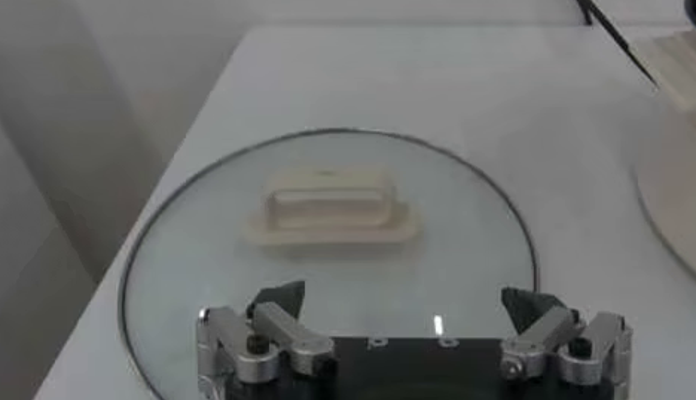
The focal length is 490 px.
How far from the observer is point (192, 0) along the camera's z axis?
0.624 metres

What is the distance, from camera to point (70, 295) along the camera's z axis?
0.718 meters

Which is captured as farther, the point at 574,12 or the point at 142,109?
the point at 142,109

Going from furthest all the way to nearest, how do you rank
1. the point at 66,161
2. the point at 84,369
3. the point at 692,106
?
the point at 66,161
the point at 84,369
the point at 692,106

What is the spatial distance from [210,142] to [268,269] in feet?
0.561

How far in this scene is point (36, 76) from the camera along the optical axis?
70.6cm

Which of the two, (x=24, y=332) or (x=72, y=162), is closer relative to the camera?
(x=24, y=332)

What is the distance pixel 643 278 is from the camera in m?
0.325

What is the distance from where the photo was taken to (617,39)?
46.0 cm

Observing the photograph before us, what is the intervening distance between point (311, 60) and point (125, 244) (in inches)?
12.19

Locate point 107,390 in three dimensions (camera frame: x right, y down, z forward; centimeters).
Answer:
(-13.3, 10.5, 28.4)

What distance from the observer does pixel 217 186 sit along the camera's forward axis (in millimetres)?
401

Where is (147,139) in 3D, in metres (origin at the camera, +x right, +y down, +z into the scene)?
(-0.308, -0.095, 0.772)

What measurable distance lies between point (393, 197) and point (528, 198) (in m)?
0.137

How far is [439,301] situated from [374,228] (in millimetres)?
64

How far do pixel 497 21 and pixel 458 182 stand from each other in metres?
0.332

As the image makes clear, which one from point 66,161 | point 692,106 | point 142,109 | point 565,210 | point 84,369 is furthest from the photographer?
point 66,161

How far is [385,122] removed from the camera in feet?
1.545

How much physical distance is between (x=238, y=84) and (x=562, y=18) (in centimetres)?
42.6

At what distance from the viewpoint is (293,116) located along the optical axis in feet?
1.586

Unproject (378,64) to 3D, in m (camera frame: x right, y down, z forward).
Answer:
(0.036, -0.156, 0.556)

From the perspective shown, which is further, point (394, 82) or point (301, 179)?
point (394, 82)

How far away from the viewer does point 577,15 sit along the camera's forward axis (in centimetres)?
61.3
